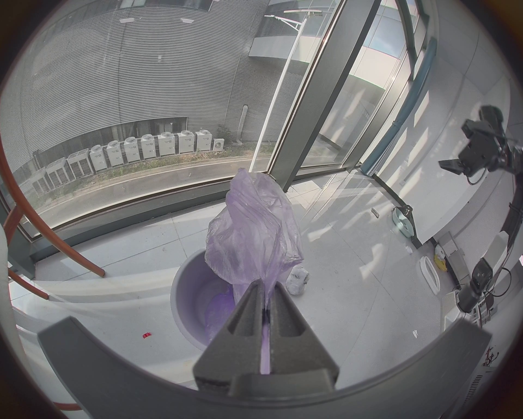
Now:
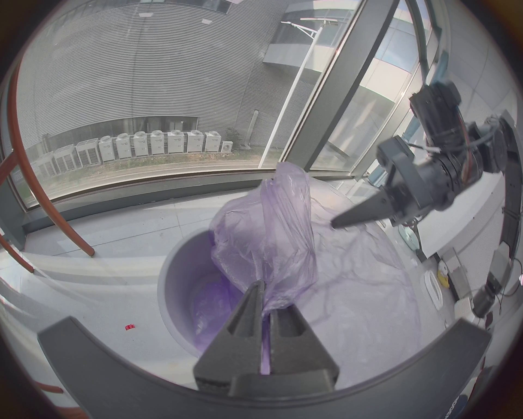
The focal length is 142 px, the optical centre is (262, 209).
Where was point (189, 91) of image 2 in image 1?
[176, 94]
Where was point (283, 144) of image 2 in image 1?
[275, 138]
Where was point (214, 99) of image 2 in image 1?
[201, 99]
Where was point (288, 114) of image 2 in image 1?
[277, 107]
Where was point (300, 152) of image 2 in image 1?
[292, 146]
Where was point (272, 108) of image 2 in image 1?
[261, 103]
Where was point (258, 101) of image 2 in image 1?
[247, 97]
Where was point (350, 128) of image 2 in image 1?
[342, 117]
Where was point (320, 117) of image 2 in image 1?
[310, 109]
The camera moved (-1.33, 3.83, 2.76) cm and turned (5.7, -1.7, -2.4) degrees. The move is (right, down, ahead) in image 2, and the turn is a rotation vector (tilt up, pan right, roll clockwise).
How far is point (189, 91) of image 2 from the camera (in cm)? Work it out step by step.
In image 1: (176, 94)
Lens distortion: too large to triangulate
Depth ≈ 34.0 cm
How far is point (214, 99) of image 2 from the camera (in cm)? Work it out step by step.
In image 1: (201, 99)
Lens distortion: too large to triangulate
Depth ≈ 40.4 cm
